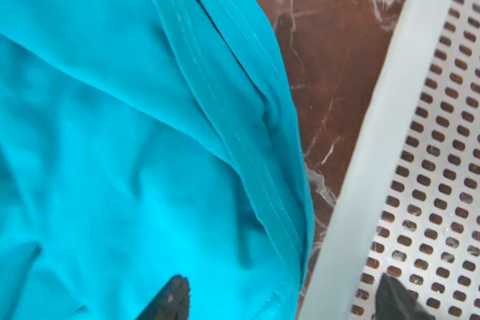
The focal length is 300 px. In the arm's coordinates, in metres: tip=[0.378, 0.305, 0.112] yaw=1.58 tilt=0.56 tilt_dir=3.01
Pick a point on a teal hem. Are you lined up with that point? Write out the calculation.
Teal hem: pixel (243, 182)
Where the gripper would land: (267, 237)
Error right in the picture ≈ -0.013 m
Error up in the picture ≈ 0.025 m
Picture right, in the arm's axes = (cos(yaw), sin(yaw)) = (cos(1.58), sin(1.58)) = (-0.009, 1.000)
Picture up, in the arm's axes = (-sin(yaw), cos(yaw)) = (-1.000, -0.009)
Move = error right × picture right + error up × picture up = -0.013 × (-0.009, 1.000) + 0.025 × (-1.000, -0.009) = (-0.025, -0.013) m
New position = tip + move = (0.378, 0.305) + (-0.025, -0.013) = (0.353, 0.292) m
Length of the move = √((-0.025)² + (-0.013)²) = 0.028 m
Lined up (within 0.02 m)? 0.028 ≥ 0.02, so no
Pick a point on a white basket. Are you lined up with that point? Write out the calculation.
White basket: pixel (385, 108)
Where the gripper would land: (267, 237)
Error right in the picture ≈ 0.031 m
Error up in the picture ≈ 0.053 m
Picture right, in the arm's axes = (cos(yaw), sin(yaw)) = (cos(1.58), sin(1.58)) = (-0.009, 1.000)
Picture up, in the arm's axes = (-sin(yaw), cos(yaw)) = (-1.000, -0.009)
Move = error right × picture right + error up × picture up = 0.031 × (-0.009, 1.000) + 0.053 × (-1.000, -0.009) = (-0.053, 0.031) m
New position = tip + move = (0.378, 0.305) + (-0.053, 0.031) = (0.325, 0.336) m
Length of the move = √((-0.053)² + 0.031²) = 0.061 m
Lined up (within 0.02 m)? 0.061 ≥ 0.02, so no
